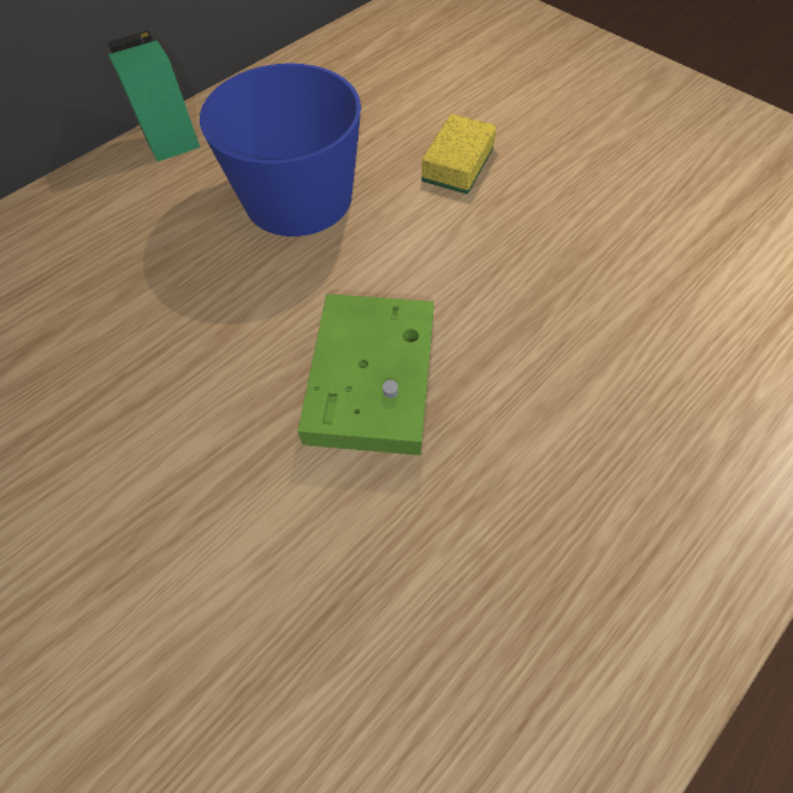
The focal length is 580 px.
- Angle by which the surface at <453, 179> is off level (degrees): 89
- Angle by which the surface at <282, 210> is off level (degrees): 80
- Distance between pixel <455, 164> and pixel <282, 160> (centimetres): 23.7
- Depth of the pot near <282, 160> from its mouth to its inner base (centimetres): 12.2
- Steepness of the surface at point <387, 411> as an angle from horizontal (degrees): 0
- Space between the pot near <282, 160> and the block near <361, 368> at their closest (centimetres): 12.0
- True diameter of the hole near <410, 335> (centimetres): 1.8
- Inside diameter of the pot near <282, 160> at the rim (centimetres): 17.3
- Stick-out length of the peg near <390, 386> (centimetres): 1.0
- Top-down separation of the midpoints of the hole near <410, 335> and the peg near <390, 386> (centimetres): 7.2
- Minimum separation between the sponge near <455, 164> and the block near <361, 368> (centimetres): 21.0
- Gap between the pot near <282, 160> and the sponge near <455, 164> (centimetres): 8.8
